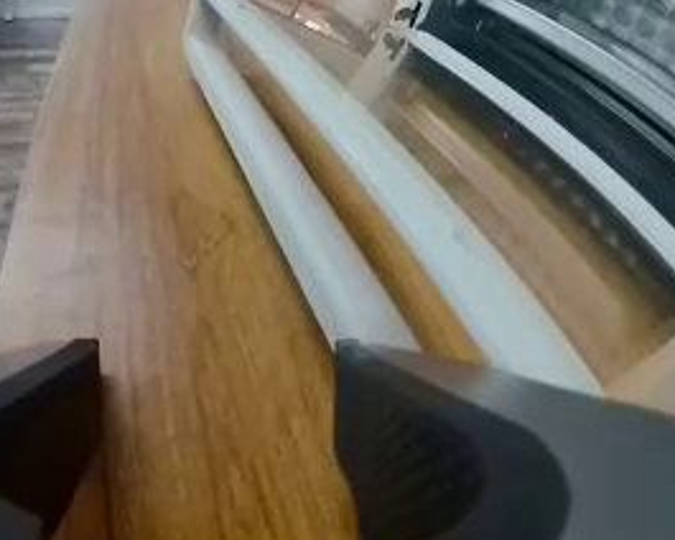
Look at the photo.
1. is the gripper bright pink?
no, it's dark grey and black
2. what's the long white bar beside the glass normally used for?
as a handle, for pulling the door open
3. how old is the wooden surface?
can't tell from the photo
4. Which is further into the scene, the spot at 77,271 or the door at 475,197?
the door at 475,197
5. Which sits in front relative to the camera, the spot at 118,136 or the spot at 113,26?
the spot at 118,136
